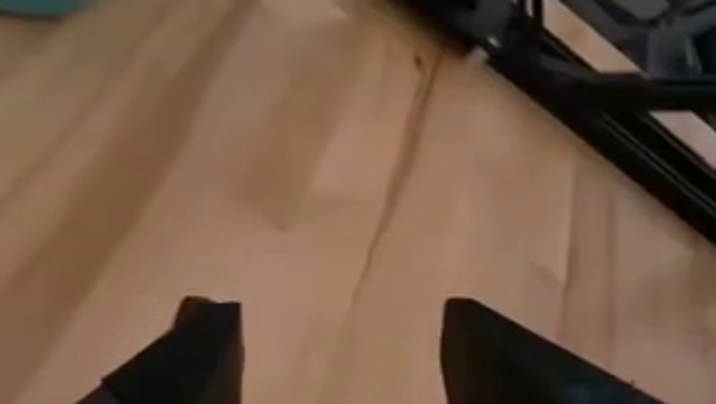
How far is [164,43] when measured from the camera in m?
0.391

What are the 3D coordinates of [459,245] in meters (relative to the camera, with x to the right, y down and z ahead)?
(0.059, 0.027, 0.447)

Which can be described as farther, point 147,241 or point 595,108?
point 595,108

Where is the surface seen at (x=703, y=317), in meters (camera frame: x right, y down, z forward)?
(0.259, 0.088, 0.573)

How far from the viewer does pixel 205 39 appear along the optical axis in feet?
1.353

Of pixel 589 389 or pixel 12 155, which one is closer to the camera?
pixel 589 389

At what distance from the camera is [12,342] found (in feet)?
0.863

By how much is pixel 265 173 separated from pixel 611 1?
275.3 cm

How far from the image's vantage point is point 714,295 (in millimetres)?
599

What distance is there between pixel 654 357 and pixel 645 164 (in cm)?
17.9

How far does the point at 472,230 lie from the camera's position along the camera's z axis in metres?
0.462

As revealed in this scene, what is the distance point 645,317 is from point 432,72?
0.746 feet

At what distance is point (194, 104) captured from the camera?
0.381 m

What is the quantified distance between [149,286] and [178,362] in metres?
0.242

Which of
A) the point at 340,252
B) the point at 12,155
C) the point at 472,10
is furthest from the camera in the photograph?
the point at 472,10

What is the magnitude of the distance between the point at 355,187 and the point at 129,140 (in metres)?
0.135

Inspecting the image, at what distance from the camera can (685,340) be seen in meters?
0.541

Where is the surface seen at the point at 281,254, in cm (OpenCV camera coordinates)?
(-3.9, 2.6, 36.3)

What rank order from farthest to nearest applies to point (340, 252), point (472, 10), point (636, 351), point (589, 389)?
point (472, 10) > point (636, 351) > point (340, 252) > point (589, 389)

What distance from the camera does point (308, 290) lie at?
0.360 metres

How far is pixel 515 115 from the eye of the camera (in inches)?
22.37

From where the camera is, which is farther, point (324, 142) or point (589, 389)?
point (324, 142)

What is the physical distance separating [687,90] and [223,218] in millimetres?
392
